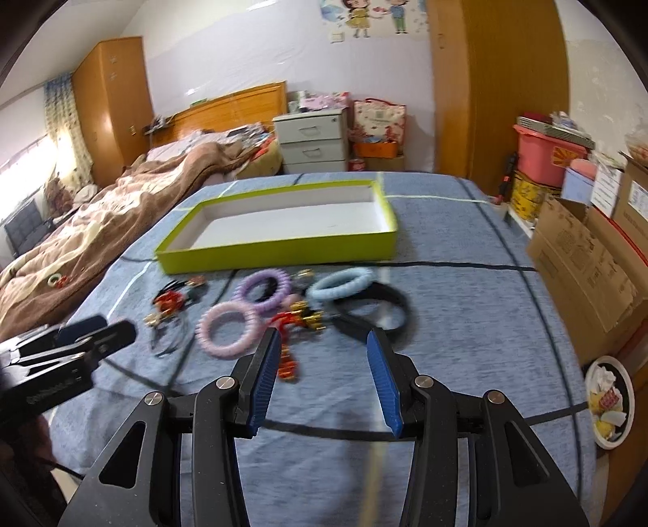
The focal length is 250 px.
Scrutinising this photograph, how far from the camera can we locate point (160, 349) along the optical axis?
0.604ft

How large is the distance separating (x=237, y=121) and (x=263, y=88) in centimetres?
33.3

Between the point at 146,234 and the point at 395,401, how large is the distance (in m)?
0.486

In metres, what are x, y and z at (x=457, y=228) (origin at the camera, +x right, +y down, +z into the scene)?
(0.172, -0.056, 0.281)

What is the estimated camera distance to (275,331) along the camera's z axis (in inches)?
4.41

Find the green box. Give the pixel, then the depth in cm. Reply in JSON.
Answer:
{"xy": [280, 251], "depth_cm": 24.4}

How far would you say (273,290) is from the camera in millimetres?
224

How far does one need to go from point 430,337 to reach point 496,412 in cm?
12.1

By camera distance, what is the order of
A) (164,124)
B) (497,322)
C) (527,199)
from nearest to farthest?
(497,322) → (527,199) → (164,124)

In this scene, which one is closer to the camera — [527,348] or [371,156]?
[527,348]

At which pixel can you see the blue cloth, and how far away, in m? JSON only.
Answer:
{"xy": [466, 308], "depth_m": 0.187}

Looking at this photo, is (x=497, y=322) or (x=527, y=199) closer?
(x=497, y=322)

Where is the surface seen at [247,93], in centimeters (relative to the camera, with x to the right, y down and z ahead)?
(-56.2, -134.7, 145.9)

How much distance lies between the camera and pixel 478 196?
0.350m

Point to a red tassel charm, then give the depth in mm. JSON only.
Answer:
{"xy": [287, 369], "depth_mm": 161}

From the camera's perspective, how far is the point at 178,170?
109.4cm

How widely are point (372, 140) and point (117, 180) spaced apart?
199.8cm

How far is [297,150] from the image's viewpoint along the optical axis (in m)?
1.346

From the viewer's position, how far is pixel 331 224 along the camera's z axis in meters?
0.312

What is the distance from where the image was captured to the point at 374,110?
136.0 centimetres

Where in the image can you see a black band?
(381, 320)
